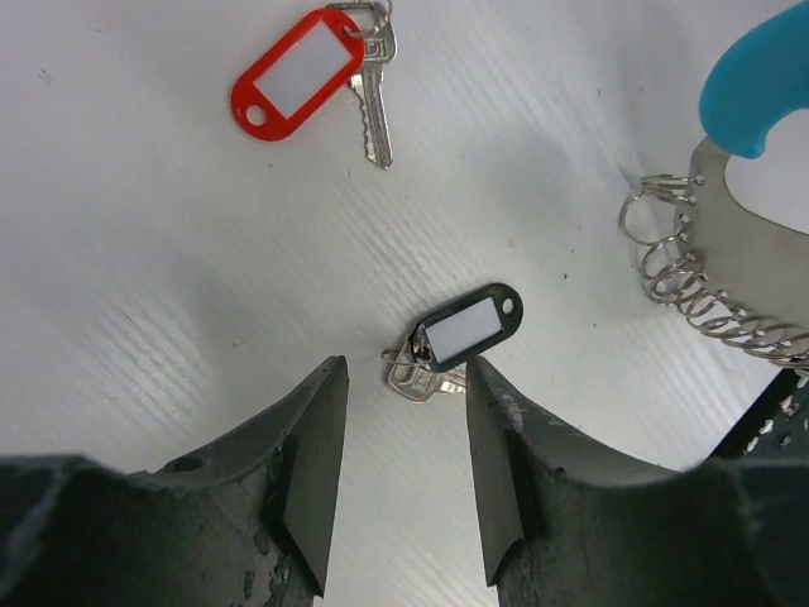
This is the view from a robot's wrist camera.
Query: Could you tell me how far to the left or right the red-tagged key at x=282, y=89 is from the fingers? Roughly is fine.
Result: 0.04 metres left
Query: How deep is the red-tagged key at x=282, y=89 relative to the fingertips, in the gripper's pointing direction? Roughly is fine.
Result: 0.07 metres
